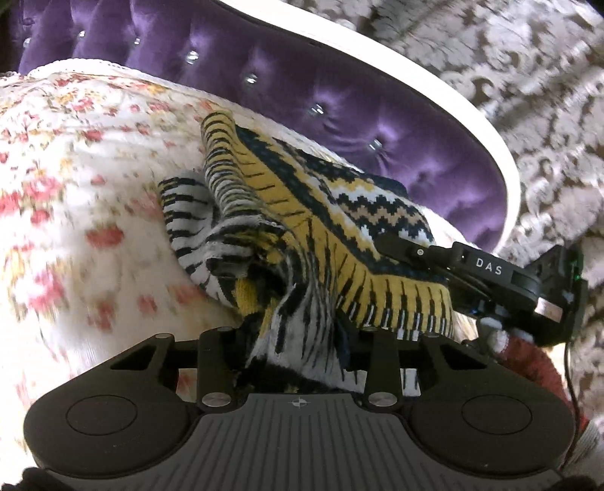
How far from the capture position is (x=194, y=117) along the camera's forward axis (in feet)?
0.87

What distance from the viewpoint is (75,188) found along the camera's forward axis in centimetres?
14.6

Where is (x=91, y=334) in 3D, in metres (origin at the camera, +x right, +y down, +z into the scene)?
(-0.104, 0.042, 0.109)

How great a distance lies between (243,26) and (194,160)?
8.47 inches

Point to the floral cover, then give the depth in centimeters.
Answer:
(76,181), 14.9 centimeters

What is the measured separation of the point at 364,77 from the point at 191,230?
0.30 m

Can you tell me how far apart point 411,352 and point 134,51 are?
43.6cm

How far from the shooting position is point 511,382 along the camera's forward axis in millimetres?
55

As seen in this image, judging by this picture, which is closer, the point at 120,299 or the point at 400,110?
the point at 120,299

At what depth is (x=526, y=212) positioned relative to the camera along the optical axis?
18.63 inches

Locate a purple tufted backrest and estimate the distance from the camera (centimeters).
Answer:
(339,94), 31.9 centimeters

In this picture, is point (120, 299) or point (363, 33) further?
point (363, 33)

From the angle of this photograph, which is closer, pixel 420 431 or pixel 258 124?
pixel 420 431

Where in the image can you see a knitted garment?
[339,212]

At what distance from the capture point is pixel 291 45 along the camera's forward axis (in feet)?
0.95

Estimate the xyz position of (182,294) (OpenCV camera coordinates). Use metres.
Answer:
(-0.067, 0.024, 0.151)

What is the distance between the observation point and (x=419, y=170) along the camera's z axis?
38.0cm

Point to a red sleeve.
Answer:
[529, 362]

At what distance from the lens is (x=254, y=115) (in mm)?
315

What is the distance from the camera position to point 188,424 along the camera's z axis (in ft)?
0.16

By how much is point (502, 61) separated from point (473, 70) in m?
0.05
